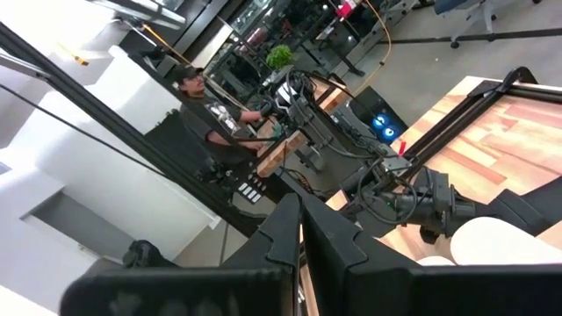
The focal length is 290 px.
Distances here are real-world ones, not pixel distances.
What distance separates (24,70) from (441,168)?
974 mm

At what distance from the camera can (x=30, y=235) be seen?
136.69 inches

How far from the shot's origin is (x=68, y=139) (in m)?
4.08

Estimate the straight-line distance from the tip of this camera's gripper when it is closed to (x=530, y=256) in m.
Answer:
0.31

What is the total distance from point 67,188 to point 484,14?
18.447ft

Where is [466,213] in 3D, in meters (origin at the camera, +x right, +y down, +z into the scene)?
(0.310, 0.095, 0.470)

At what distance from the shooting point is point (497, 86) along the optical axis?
0.71 meters

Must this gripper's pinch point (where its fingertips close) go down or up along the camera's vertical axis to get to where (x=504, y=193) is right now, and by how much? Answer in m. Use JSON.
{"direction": "down", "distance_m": 0.045}

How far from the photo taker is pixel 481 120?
71.1 centimetres

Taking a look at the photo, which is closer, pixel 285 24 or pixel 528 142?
pixel 528 142

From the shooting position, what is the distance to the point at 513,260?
0.30 m

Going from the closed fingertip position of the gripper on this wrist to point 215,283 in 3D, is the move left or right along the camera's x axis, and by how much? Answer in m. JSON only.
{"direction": "left", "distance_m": 0.018}

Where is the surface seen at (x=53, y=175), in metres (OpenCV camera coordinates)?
(-3.367, 0.295, 4.213)

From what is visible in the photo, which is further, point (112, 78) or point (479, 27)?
point (112, 78)

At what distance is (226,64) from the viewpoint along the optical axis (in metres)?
4.66

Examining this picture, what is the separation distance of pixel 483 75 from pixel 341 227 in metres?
2.67

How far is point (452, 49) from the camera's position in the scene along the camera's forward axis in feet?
9.12

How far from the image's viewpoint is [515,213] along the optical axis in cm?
44.6

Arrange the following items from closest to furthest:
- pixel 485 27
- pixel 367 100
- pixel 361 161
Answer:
1. pixel 361 161
2. pixel 367 100
3. pixel 485 27

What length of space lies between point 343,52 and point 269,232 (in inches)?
196.82

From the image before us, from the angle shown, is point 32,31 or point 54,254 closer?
point 32,31

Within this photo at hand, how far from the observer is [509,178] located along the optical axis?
0.55 meters

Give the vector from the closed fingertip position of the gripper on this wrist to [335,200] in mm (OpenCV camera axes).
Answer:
(177, 129, 846)

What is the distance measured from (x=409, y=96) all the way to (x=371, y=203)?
8.745ft

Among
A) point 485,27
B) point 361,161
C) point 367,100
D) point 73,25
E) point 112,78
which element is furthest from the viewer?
point 112,78

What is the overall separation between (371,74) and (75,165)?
449.5cm

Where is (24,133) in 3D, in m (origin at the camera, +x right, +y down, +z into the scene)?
(-3.573, -0.312, 3.963)
